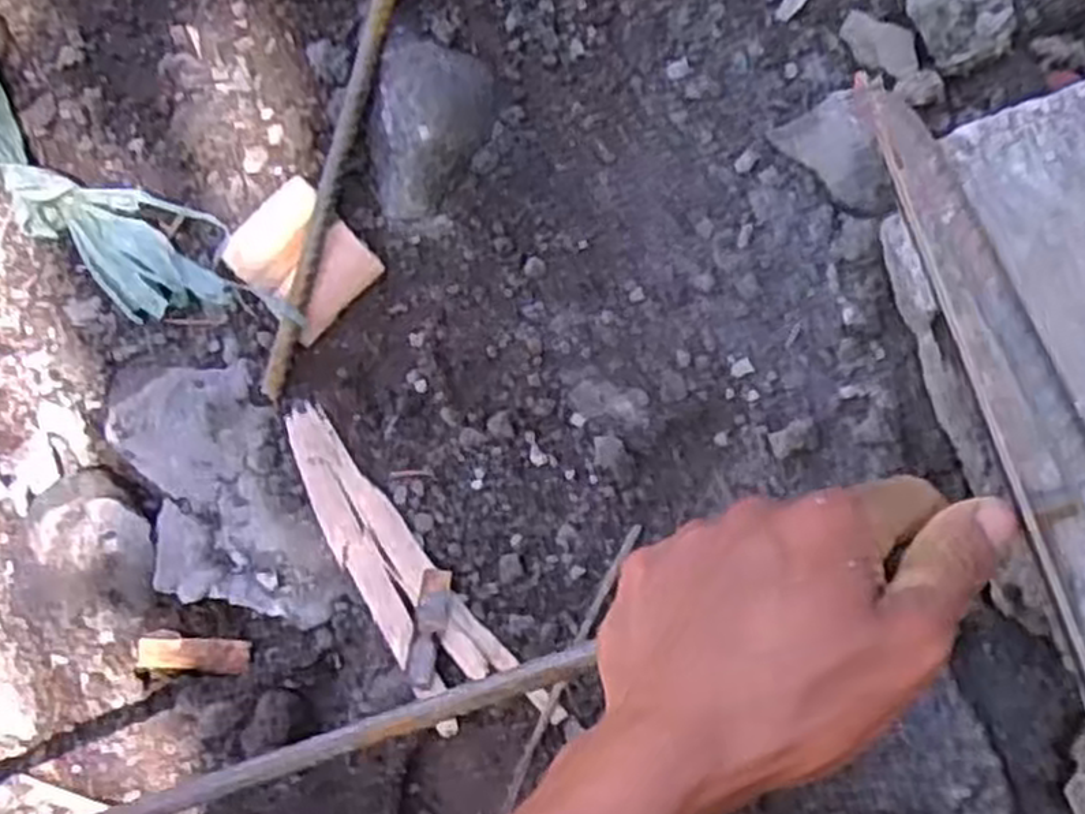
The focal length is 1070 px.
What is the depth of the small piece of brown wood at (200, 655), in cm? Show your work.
Opposite edges: (135, 653), (251, 657)
Actual size ≈ 5.8 cm
Size in pixels = √((251 - 135)² + (657 - 653)²) = 116 px
Depth = focal length × actual size / size in pixels = 1070 × 5.8 / 116 = 53.5 cm
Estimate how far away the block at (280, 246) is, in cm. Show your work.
Opposite edges: (253, 211), (347, 307)
Actual size ≈ 6.6 cm
Size in pixels = √((347 - 253)² + (307 - 211)²) = 134 px
Depth = focal length × actual size / size in pixels = 1070 × 6.6 / 134 = 52.7 cm
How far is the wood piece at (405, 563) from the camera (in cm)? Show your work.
Opposite edges: (286, 412), (492, 674)
Actual size ≈ 15.7 cm
Size in pixels = √((492 - 286)² + (674 - 412)²) = 333 px
Depth = focal length × actual size / size in pixels = 1070 × 15.7 / 333 = 50.4 cm
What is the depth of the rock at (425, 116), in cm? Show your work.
Opposite edges: (434, 40), (397, 222)
Actual size ≈ 8.7 cm
Size in pixels = √((434 - 397)² + (222 - 40)²) = 186 px
Depth = focal length × actual size / size in pixels = 1070 × 8.7 / 186 = 50.0 cm
